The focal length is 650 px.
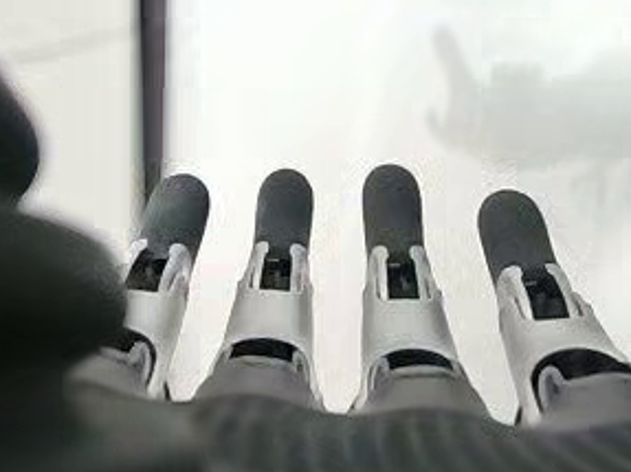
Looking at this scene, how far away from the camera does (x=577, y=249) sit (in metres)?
0.604

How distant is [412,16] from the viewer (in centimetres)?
58.4

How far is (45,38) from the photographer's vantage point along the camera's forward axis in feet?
1.839

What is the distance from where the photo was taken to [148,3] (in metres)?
0.652

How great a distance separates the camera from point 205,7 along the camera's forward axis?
65.3 cm

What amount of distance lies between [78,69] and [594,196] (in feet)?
1.596

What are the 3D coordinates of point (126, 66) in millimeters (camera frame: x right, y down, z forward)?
(-197, -176, 661)

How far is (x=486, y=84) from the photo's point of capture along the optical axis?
0.583 meters

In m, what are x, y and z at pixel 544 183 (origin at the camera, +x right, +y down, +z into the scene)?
(0.204, -0.048, 0.595)

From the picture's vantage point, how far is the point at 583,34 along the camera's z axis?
21.12 inches

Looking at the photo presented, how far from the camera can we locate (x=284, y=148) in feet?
2.244

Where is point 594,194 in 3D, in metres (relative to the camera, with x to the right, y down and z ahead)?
(0.242, -0.037, 0.580)

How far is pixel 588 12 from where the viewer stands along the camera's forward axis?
1.737ft
